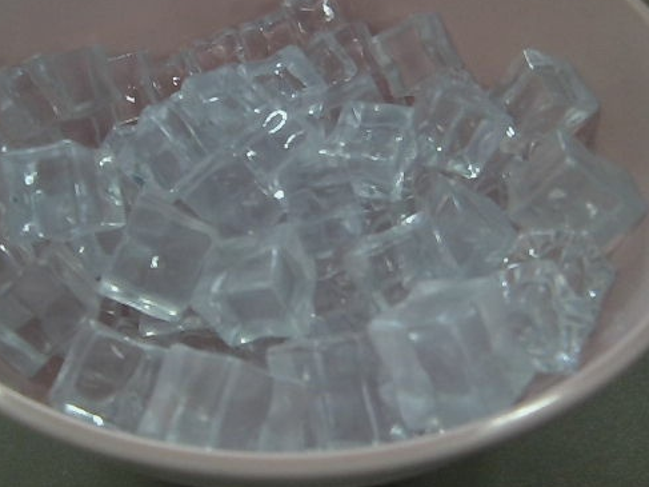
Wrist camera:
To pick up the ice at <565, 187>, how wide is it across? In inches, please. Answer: 0.9
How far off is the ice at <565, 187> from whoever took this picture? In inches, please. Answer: 6.4
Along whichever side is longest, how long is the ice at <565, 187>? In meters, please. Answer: 0.035
